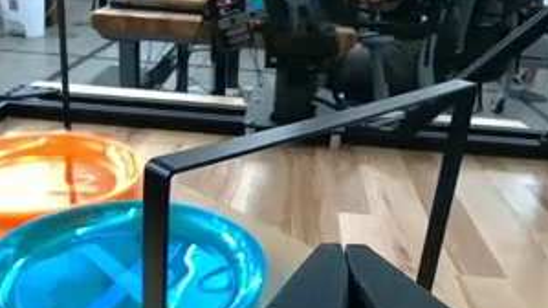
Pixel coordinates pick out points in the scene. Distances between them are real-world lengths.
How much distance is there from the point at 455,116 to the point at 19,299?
0.257 m

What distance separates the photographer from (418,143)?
758 millimetres

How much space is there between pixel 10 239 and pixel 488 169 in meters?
0.546

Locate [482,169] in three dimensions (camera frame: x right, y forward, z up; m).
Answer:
(0.253, 0.708, -0.019)

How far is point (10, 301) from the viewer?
321mm

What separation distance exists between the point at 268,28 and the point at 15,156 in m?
0.268

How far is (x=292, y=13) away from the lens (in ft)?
1.870

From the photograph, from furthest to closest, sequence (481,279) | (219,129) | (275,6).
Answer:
(219,129) > (275,6) > (481,279)

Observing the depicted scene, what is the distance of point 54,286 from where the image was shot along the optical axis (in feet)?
1.127

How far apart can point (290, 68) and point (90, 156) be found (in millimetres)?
299

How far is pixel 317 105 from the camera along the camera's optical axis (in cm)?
76.2

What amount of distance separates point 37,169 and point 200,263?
20.3 centimetres

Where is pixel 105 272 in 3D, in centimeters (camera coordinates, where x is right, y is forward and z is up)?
(-10.1, 36.0, -7.1)

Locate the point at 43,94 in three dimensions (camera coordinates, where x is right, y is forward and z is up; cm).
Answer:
(-30.9, 80.6, 8.0)

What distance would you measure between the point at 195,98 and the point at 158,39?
955mm

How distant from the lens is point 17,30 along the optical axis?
195.82 inches

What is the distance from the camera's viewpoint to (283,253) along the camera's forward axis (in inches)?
15.83

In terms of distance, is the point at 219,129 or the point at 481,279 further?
the point at 219,129

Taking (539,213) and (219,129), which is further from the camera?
(219,129)

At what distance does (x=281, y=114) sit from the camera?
2.472 ft

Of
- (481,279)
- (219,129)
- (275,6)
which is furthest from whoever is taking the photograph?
(219,129)

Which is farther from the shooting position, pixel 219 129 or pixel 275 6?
pixel 219 129

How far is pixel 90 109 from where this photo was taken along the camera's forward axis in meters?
0.772
